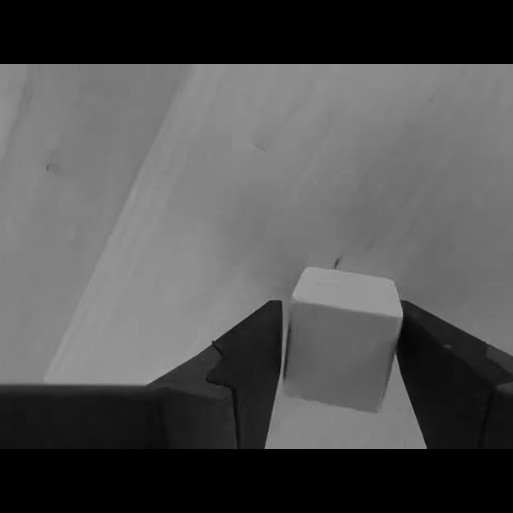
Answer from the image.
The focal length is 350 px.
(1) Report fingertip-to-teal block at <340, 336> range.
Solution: 17 mm
